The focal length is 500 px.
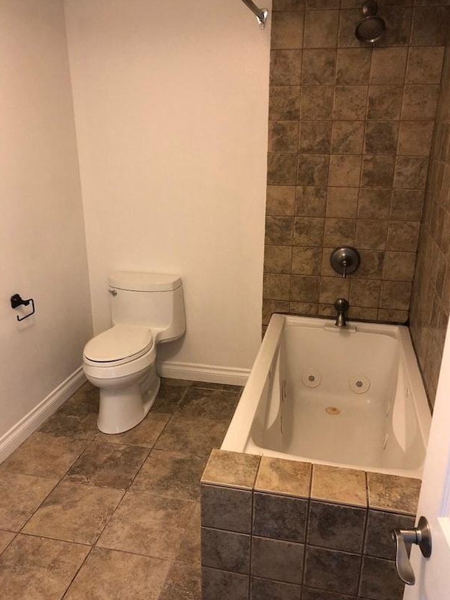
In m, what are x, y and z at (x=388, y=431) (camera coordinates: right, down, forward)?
(0.76, 0.62, 2.34)

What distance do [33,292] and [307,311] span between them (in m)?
1.47

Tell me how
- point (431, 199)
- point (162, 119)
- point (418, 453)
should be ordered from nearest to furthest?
point (418, 453) → point (431, 199) → point (162, 119)

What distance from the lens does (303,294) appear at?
2.80 m

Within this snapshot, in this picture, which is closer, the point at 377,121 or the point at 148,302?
the point at 377,121

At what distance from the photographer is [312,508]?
4.85ft

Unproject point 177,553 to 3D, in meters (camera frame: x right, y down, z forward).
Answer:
(-0.18, 0.99, 1.95)

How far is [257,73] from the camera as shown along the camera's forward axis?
2.54m

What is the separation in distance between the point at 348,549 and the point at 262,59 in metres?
2.21

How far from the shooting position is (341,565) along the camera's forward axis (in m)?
1.52

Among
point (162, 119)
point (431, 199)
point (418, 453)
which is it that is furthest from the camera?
point (162, 119)

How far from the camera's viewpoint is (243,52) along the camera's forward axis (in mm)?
2530

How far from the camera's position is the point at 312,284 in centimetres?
277

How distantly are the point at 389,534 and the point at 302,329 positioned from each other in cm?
143

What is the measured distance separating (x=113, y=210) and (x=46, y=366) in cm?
97

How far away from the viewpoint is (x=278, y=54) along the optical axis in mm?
2438

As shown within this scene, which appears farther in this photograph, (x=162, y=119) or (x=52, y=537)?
(x=162, y=119)

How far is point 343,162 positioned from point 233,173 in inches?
23.3

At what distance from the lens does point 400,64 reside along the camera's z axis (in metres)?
2.32

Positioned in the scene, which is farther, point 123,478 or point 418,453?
point 123,478

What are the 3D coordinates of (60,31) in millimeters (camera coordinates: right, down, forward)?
(-863, -1413, 2646)

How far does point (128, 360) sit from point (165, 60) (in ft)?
5.18

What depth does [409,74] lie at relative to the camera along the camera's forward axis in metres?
2.32
